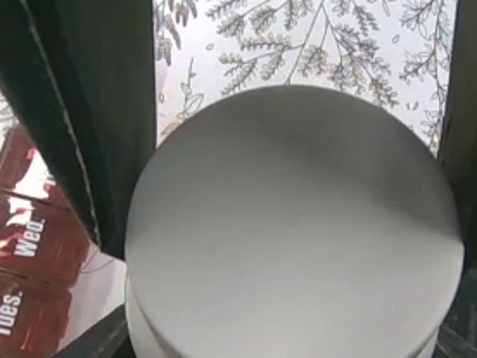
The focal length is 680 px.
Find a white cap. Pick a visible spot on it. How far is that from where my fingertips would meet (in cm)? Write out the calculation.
Where the fingertips would meet: pixel (277, 316), depth ≈ 14.9 cm
White cap: pixel (294, 253), depth ≈ 8.0 cm
Ahead = object depth - fingertip depth = 8.0 - 14.9 = -6.9 cm
Right of the fingertips ≈ 0.3 cm
Down from the fingertips ≈ -1.6 cm
Total distance = √(ahead² + right² + down²) = √((-6.9)² + 0.3² + (-1.6)²) = 7.1 cm
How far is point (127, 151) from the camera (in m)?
0.081
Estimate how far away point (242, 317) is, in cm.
7.8
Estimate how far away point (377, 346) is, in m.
0.077
